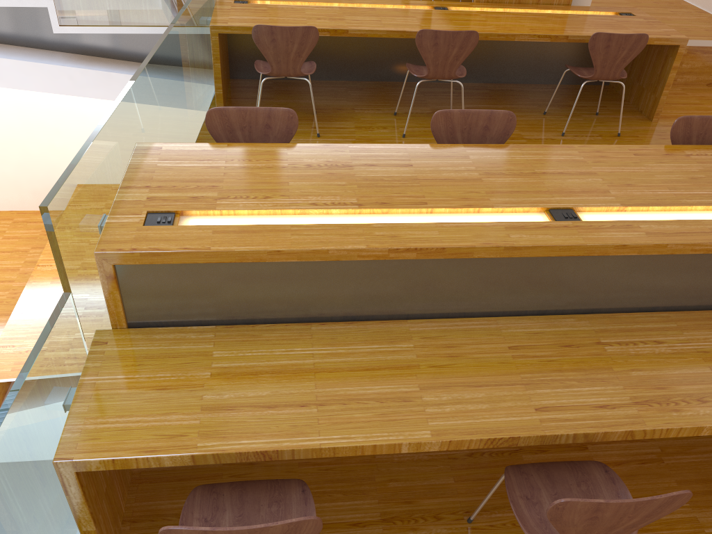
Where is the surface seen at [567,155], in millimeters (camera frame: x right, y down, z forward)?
(898, -473, 2615)

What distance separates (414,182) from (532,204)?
17.6 inches

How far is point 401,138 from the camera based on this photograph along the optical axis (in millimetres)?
4054

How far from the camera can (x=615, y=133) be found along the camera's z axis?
4331mm

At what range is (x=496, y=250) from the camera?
6.72 ft

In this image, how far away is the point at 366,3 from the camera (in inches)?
174

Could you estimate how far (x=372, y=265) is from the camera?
2.04 metres

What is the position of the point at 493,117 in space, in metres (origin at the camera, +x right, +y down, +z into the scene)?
(0.61, -0.67, 2.74)

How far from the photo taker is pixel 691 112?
4.72 m

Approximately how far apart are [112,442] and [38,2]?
3.71 m

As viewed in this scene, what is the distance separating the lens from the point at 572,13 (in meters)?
4.60

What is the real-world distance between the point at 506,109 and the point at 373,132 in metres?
1.13

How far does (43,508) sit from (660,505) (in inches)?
67.5

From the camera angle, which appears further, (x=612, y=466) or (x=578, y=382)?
(x=612, y=466)

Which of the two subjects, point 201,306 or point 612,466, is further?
point 612,466

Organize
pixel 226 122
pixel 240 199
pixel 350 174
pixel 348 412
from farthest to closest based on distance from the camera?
pixel 226 122 > pixel 350 174 > pixel 240 199 > pixel 348 412

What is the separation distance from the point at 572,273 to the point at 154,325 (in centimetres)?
146

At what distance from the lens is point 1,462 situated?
1.55m

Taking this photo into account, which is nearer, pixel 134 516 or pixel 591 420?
pixel 591 420

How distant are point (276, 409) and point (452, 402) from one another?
0.54m

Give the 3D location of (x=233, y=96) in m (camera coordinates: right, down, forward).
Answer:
(-0.89, -1.23, 4.46)

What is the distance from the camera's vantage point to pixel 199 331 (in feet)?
6.82

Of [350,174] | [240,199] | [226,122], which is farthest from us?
[226,122]
